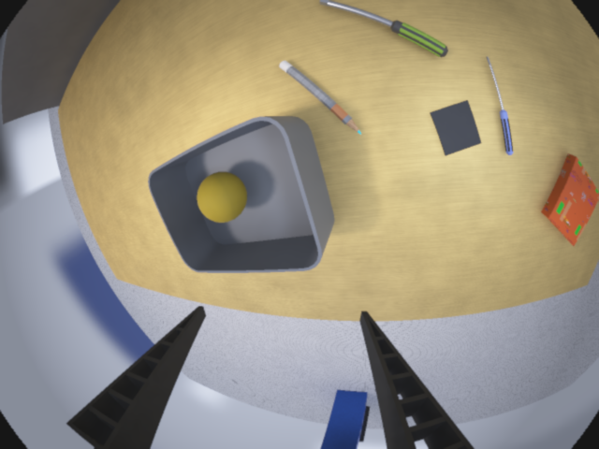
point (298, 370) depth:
71.6 inches.
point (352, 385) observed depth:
67.7 inches.
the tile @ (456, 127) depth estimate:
7.1 inches.
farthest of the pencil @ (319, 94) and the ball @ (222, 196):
The ball.
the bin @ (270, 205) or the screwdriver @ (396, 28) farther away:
The bin.
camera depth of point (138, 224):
17.3 inches.
